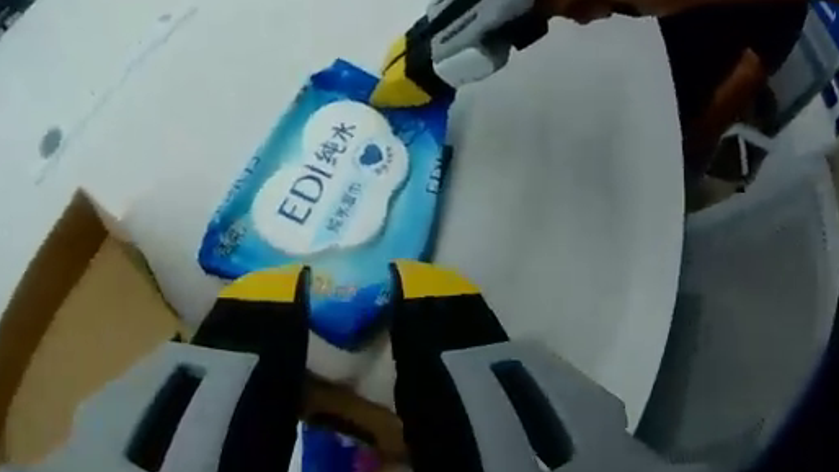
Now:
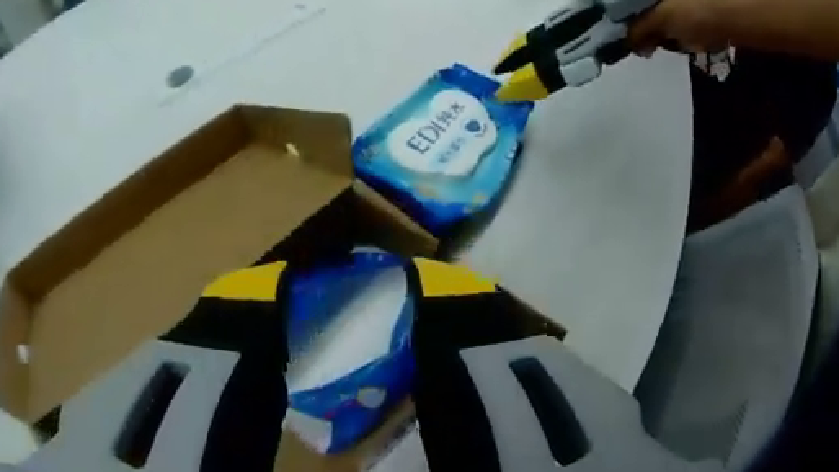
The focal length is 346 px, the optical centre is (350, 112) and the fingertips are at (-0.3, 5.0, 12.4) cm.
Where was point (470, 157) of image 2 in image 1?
[375, 210]
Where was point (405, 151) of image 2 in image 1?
[277, 223]
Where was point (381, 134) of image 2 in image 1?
[242, 204]
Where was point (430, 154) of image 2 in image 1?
[313, 222]
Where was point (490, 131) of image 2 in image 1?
[398, 156]
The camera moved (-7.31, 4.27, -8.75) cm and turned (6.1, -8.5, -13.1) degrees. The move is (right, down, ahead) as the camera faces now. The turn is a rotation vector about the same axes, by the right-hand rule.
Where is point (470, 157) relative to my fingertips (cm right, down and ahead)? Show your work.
Match in image 1: (375, 210)
Lens distortion: small
Without the rotation = (375, 210) rotated by (-6.1, 8.5, 13.1) degrees = (400, 262)
Shift in y = 262 − 157 = 105 px
Pixels from centre = 262 − 112 = 150 px
Depth = (focal length × move down − pixels from centre × move ahead) ÷ shift = (346 × 4.27 − 150 × (-8.75)) ÷ 105 = (1477.42 − (-1312.5)) ÷ 105 = 2789.92 ÷ 105 = 26.6 cm
Right of the camera ≈ 9.7 cm
Down from the camera ≈ 3.7 cm
Offset = (right, down, depth) − fingertips = (9.7, 3.7, 26.6) − (-0.3, 5.0, 12.4) = (10.0, -1.3, 14.2) cm
If I closed now, would that point be between the fingertips? no
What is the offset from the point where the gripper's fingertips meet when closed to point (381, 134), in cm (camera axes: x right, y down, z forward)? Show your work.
Match in image 1: (242, 204)
Lens distortion: small
Without the rotation = (242, 204) rotated by (-6.1, 8.5, 13.1) degrees = (272, 219)
Shift in x = 272 − 381 = -109 px
Pixels from centre = 272 − 350 = -78 px
Depth = (focal length × move right − pixels from centre × move ahead) ÷ shift = (346 × (-7.31) − (-78) × (-8.75)) ÷ (-109) = (-2529.26 − 682.5) ÷ (-109) = -3211.76 ÷ (-109) = 29.5 cm
Right of the camera = (x − centre x) × depth ÷ focal length = (381 − 350) × 29.5 ÷ 346 = 2.6 cm
Down from the camera = (y − centre y) × depth ÷ focal length = (134 − 112) × 29.5 ÷ 346 = 1.9 cm
Offset = (right, down, depth) − fingertips = (2.6, 1.9, 29.5) − (-0.3, 5.0, 12.4) = (2.9, -3.1, 17.1) cm
If I closed now, would that point be between the fingertips? no
